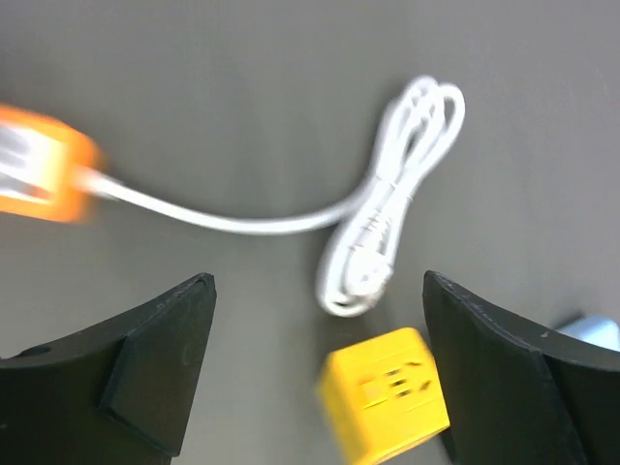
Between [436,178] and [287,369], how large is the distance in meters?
0.181

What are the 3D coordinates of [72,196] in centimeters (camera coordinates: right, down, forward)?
(-12.7, -1.9, 19.5)

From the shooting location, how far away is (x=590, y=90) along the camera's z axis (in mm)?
356

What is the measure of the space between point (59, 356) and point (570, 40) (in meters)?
0.445

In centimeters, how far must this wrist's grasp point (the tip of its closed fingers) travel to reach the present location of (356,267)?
8.9

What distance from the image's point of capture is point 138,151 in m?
0.223

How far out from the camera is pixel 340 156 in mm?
267

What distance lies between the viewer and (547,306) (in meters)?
0.336

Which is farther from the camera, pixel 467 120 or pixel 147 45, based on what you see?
pixel 467 120

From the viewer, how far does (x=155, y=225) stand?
22.7 centimetres

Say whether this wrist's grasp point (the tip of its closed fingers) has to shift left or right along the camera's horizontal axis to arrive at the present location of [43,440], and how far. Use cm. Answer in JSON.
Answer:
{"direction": "left", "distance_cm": 4.6}

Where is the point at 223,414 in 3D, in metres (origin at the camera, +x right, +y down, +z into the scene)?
(-0.059, 0.116, 0.240)

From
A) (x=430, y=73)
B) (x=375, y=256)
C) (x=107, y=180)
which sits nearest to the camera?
(x=107, y=180)

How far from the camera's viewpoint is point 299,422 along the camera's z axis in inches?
10.16

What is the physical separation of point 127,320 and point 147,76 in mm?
181

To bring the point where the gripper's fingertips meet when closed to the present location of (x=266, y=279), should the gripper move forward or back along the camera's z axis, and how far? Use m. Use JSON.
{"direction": "forward", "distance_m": 0.101}

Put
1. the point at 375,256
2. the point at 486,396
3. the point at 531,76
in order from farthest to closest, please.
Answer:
the point at 531,76 → the point at 375,256 → the point at 486,396

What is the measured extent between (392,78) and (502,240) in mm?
162

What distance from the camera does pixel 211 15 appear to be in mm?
238

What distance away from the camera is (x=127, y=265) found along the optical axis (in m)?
0.221

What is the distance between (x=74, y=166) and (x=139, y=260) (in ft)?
0.205

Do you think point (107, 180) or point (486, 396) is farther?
point (107, 180)

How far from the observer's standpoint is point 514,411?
7.9 cm

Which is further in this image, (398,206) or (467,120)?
(467,120)

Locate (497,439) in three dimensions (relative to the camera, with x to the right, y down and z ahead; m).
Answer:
(0.042, 0.048, 0.086)

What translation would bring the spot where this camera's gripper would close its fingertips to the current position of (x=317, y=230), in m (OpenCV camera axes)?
(0.001, -0.021, 0.112)

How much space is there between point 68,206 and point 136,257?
0.045 m
